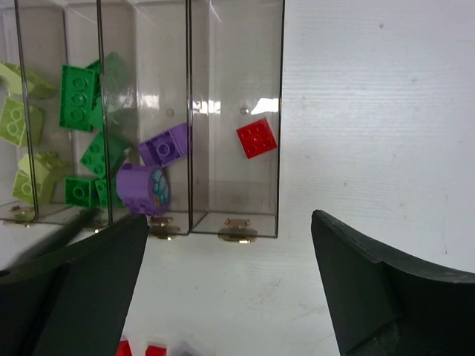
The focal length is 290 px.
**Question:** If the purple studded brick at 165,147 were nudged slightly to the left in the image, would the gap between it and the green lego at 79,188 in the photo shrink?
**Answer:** Yes

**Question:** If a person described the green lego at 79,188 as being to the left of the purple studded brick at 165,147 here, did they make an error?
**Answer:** No

